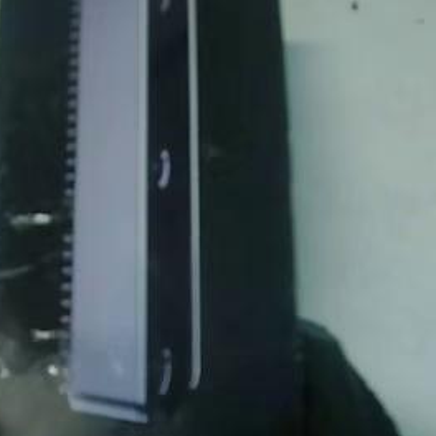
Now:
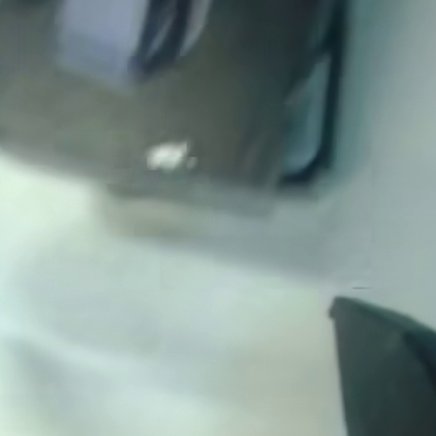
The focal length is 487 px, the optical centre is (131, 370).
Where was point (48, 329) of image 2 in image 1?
out of view
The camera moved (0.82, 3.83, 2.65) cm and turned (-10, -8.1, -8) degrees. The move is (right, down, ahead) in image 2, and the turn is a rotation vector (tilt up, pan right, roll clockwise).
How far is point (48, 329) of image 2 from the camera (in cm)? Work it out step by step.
In image 1: out of view, so can't triangulate
Depth by eye ~ 11.8 cm
